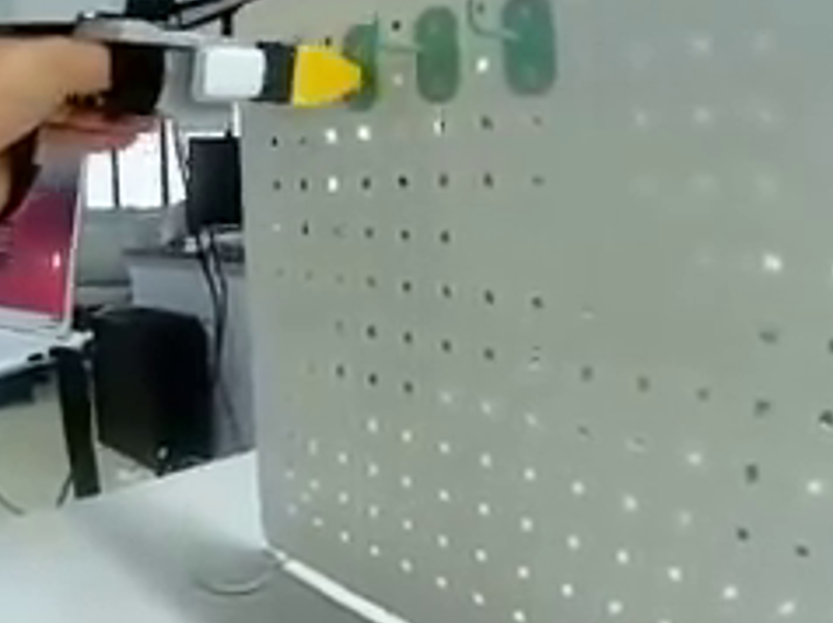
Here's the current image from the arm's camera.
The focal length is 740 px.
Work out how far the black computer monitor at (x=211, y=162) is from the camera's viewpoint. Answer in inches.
112.9 inches
